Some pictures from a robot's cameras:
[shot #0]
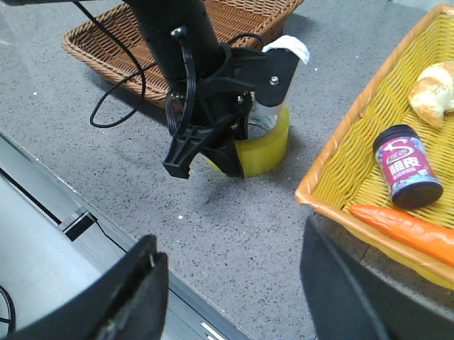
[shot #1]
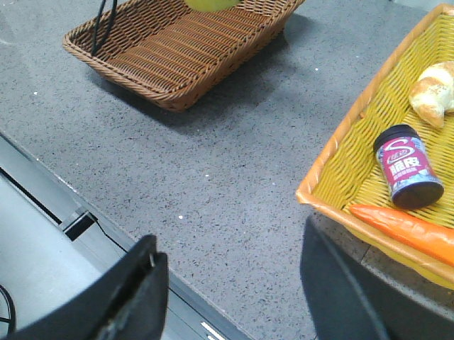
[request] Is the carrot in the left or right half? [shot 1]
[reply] right
